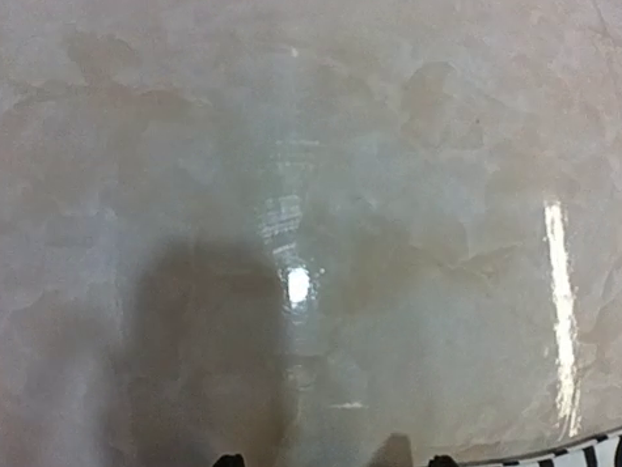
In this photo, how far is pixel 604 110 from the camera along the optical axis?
5.34 inches

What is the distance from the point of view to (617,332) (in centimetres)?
12.2

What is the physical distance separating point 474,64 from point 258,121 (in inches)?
2.83

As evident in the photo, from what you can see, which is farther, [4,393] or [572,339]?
[572,339]

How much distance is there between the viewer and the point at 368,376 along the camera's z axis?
0.110 m

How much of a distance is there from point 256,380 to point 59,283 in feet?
0.189

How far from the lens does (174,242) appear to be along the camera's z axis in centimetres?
11.0

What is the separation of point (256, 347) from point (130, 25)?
101 mm

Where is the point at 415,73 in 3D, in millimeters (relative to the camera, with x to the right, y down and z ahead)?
(31, -49, 126)

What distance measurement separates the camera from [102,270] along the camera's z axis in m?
0.106

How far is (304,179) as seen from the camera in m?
0.117

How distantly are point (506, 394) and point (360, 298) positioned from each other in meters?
0.052

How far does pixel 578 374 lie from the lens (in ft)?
0.387

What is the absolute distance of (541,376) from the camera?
11.6 centimetres

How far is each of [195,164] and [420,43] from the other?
0.078 metres

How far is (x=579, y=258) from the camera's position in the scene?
4.88 inches

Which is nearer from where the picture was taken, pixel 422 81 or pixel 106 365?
pixel 106 365

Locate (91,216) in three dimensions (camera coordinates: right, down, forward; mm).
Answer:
(-58, -5, 108)

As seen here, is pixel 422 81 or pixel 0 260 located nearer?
pixel 0 260

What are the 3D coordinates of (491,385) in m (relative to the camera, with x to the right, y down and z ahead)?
(0.051, 0.043, 0.114)

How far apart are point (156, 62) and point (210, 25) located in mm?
19
